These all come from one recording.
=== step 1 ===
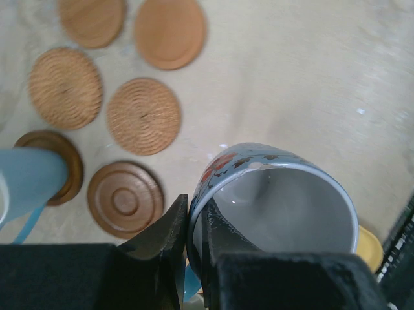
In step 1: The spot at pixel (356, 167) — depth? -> 30.0 cm
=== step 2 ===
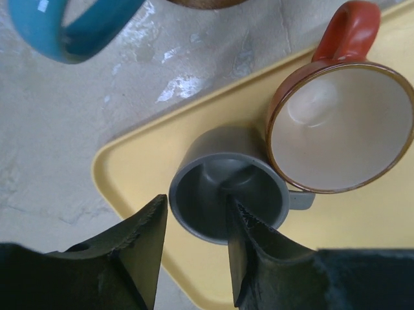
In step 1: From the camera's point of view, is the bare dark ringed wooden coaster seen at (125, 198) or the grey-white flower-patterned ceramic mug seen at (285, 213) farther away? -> The bare dark ringed wooden coaster
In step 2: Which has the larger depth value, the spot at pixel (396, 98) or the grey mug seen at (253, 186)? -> The grey mug seen at (253, 186)
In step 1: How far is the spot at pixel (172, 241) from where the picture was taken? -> 7.9 cm
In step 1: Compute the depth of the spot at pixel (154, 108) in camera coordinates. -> 31.8 cm
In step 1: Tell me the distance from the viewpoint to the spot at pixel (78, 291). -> 3.0 cm
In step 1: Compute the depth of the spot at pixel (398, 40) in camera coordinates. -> 27.1 cm
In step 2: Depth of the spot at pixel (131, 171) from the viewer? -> 20.1 cm
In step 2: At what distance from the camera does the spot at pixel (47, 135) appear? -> 19.7 cm
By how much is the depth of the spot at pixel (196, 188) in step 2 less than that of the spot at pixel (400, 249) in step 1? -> 13.5 cm
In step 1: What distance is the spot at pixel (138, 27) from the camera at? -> 30.3 cm
